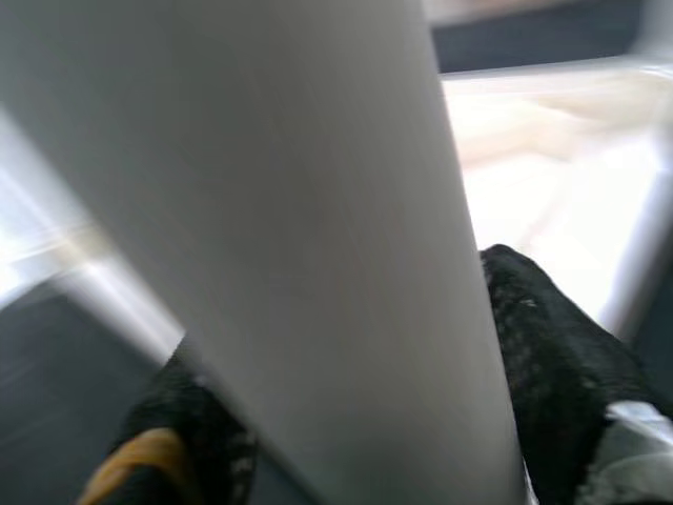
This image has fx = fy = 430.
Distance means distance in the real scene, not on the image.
pixel (497, 258) → pixel (210, 423) length: 57 mm
pixel (222, 429) depth estimate: 65 mm
pixel (514, 473) camera depth: 63 mm
